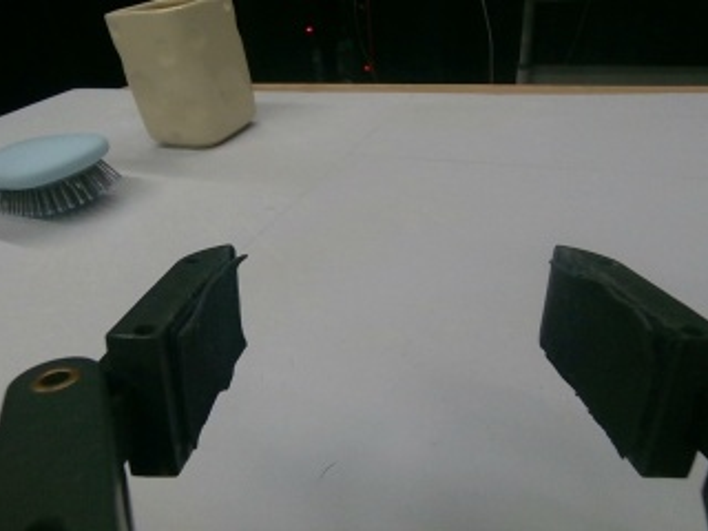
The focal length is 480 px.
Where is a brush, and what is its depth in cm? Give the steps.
Pixel: (43, 175)
Opposite edges: (15, 145), (21, 214)
Span in pixels = √((21 − 15)² + (214 − 145)²) = 69 px
Real span ≈ 4.6 cm
Distance from the camera = focal length × real span ÷ span in pixels = 480 × 4.6 ÷ 69 = 32.0 cm
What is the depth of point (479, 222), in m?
0.259
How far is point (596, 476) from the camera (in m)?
0.139
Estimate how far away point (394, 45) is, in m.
1.807
